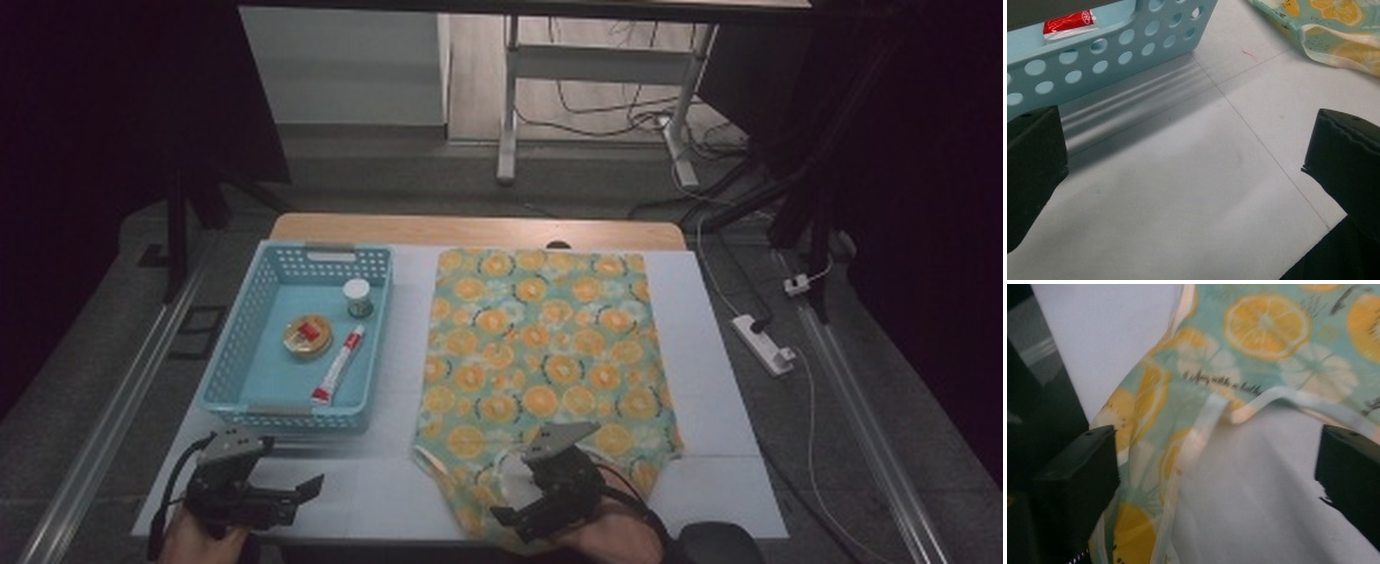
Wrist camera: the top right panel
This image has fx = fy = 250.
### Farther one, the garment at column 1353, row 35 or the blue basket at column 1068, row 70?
the garment

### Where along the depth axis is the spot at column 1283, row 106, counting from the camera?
17.8 centimetres

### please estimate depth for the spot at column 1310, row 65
20.3 centimetres

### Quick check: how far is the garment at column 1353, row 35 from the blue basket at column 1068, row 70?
20.7 centimetres

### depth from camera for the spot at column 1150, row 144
14.2 centimetres

